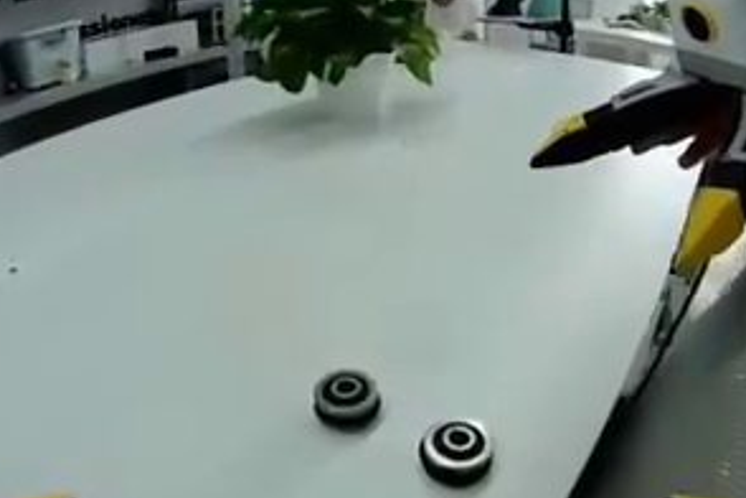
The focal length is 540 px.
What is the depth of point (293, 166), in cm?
75.8
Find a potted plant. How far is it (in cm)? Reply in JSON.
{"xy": [323, 26], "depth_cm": 84.2}
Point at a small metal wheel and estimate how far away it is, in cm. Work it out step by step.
Pixel: (460, 450)
Endpoints: (419, 453), (493, 453)
Apparent size = 493 - 419 = 74 px
Real size ≈ 4.3 cm
Depth = focal length · real size / apparent size = 540 · 4.3 / 74 = 31.4 cm
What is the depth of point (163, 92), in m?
2.734
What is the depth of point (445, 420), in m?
0.343
